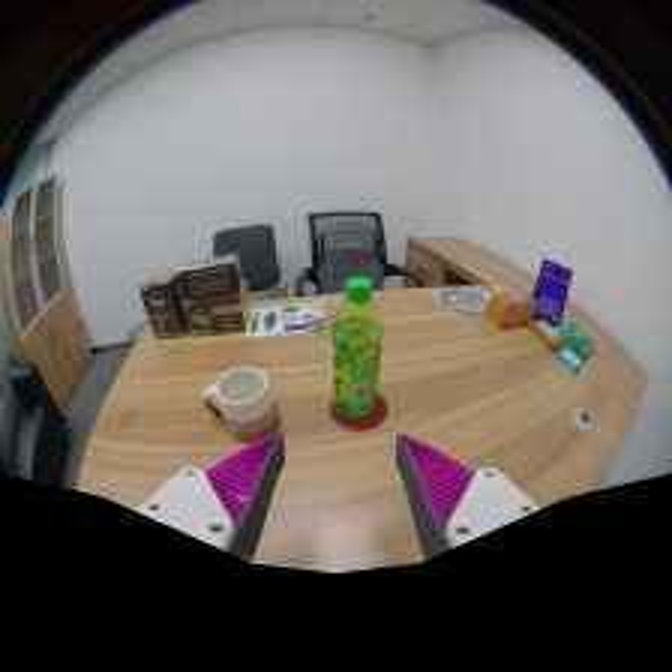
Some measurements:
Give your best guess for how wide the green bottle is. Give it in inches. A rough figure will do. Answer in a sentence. I'd put it at 2 inches.
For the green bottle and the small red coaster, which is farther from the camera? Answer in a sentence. I think the small red coaster.
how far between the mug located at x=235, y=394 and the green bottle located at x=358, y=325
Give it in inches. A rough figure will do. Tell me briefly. About 8 inches apart.
